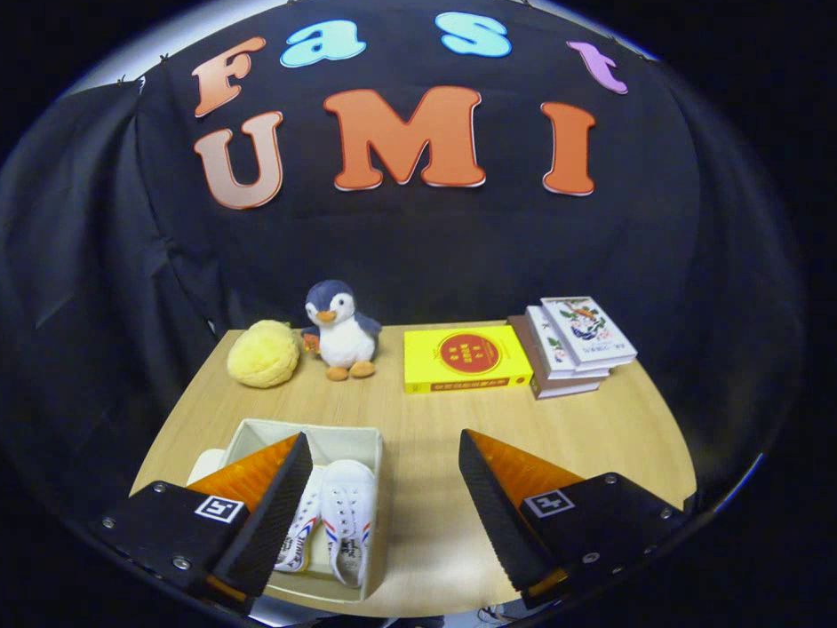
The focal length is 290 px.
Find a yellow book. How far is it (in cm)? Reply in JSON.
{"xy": [466, 358], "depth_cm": 59.4}
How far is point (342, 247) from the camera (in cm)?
78.8
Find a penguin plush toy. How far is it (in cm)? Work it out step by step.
Position in the image: (340, 330)
Edge pixels: (317, 345), (365, 315)
Size in pixels = sqrt((365 - 317)**2 + (345 - 315)**2) = 57 px
Actual size ~ 12.4 cm
Distance = focal length * actual size / size in pixels = 290 * 12.4 / 57 = 63.1 cm
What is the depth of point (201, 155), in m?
0.65
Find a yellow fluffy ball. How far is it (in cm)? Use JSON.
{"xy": [264, 353], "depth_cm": 56.7}
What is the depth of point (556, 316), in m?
0.60
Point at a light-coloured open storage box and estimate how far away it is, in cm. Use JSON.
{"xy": [337, 433], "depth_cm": 33.6}
